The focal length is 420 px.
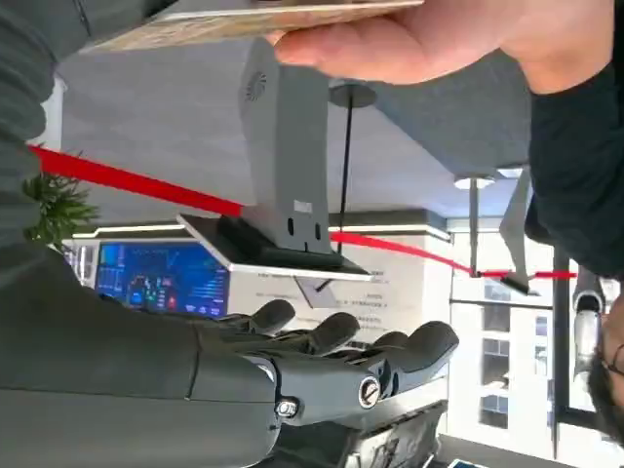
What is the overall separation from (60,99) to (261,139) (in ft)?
6.623

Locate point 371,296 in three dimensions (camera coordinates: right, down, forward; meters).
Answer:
(0.709, 0.739, 4.948)

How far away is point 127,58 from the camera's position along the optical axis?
83.18 inches

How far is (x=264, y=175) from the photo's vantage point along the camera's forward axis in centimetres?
114.0

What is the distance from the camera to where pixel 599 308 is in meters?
1.497

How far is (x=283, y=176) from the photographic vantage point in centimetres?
111.6

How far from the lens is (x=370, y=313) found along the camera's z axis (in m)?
4.926

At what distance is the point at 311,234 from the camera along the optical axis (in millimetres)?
1142

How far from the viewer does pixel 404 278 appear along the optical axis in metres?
4.810

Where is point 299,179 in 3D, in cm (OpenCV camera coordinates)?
(-3.2, -14.8, 115.4)

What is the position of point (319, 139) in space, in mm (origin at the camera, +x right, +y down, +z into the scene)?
(22, -273, 1227)

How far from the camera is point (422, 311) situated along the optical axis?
4.667 metres

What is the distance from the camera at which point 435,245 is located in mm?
5036
